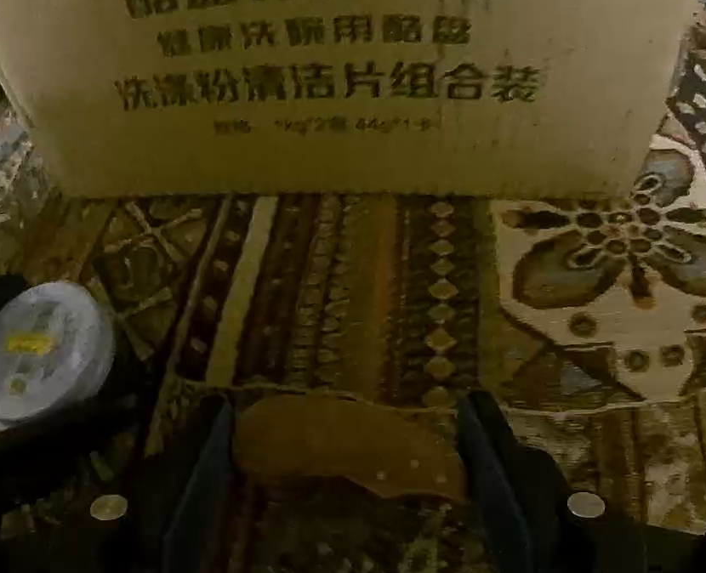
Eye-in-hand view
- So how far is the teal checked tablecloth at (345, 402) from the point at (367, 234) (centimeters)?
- I'd need a view that shows the teal checked tablecloth, and this one doesn't.
- Quick one: depth of the cardboard box at (337, 8) (centimeters)?
- 12.5 cm
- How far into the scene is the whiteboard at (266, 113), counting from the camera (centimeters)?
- I don't see any whiteboard in this image.
